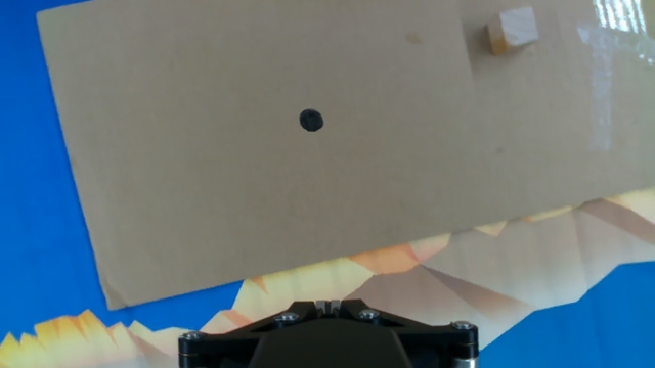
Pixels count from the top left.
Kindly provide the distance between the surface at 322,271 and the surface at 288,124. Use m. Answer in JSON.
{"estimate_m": 0.145}
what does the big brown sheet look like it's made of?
it looks like it's made of cardboard.
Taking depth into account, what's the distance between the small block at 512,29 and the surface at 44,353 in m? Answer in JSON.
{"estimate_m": 0.529}
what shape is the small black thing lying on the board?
round, like a disc
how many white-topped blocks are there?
there's just one.
